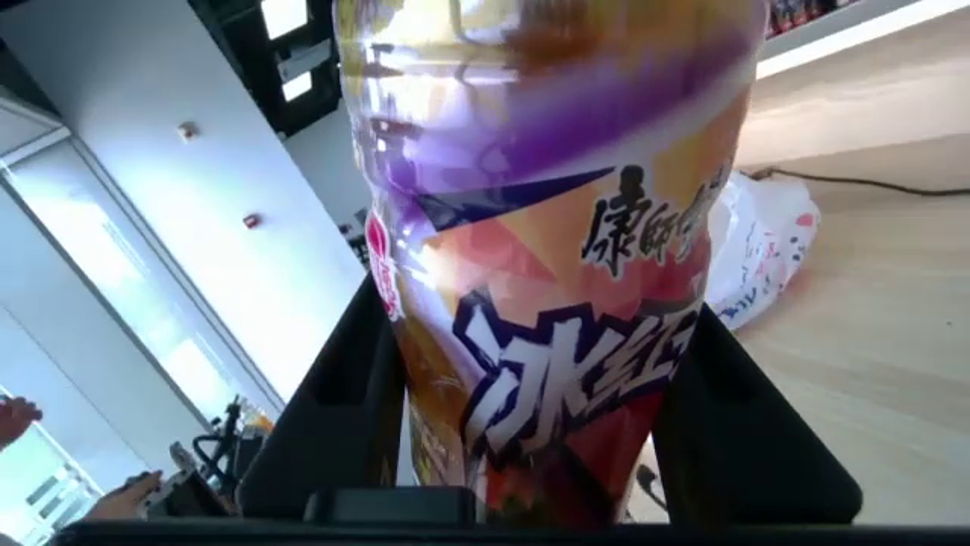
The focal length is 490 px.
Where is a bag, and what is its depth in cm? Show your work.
Position in the image: (763, 222)
Edges: (751, 317), (768, 183)
Size in pixels = sqrt((768 - 751)^2 + (317 - 183)^2) = 135 px
Physical size: about 12.6 cm
Distance from the camera = focal length * physical size / size in pixels = 490 * 12.6 / 135 = 45.7 cm
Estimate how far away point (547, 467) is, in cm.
8.4
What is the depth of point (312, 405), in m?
0.078
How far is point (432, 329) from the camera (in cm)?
7.6
